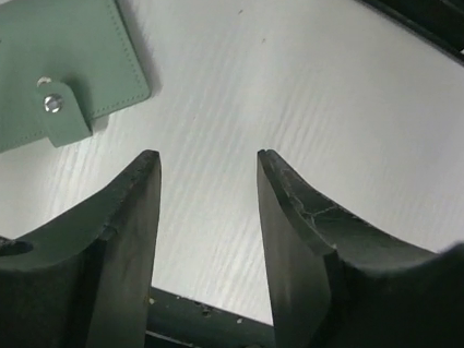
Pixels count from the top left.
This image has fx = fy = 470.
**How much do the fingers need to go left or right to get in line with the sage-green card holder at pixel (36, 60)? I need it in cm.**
Around 9.3cm left.

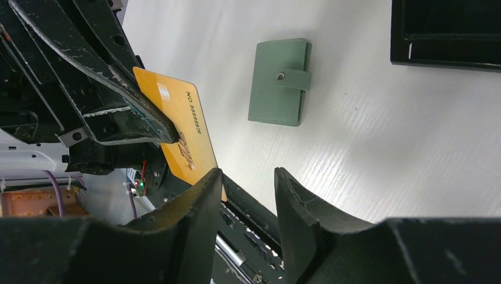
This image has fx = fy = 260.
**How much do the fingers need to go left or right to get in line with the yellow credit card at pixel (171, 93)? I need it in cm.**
Around 3.8cm left.

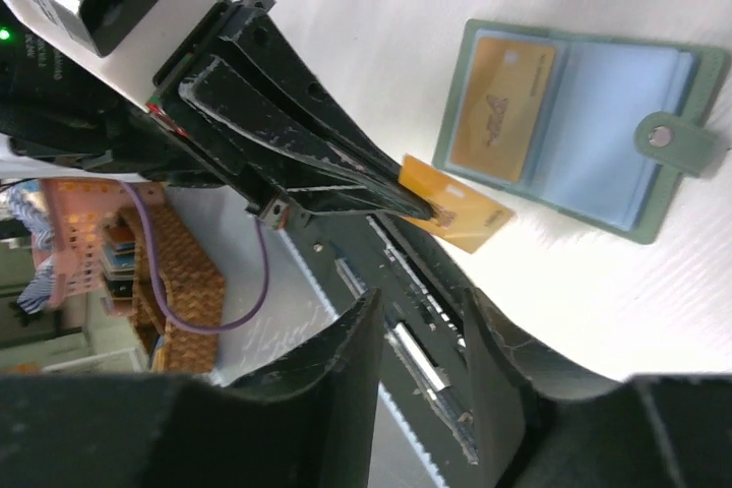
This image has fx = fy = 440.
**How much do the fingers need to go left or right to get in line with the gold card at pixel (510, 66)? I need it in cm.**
Around 5.5cm right.

